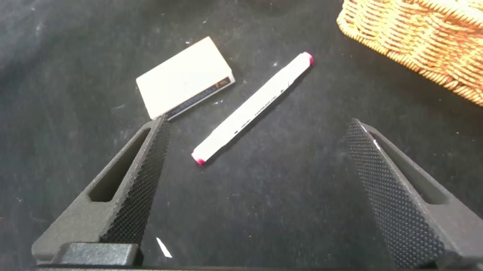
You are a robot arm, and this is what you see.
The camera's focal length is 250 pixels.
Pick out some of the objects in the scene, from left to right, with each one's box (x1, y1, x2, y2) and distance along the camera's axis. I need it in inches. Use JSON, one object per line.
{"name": "white box", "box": [137, 37, 235, 120], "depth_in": 10.1}
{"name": "white marker pen", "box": [192, 52, 313, 165], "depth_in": 9.2}
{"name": "wicker basket", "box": [337, 0, 483, 106], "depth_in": 7.2}

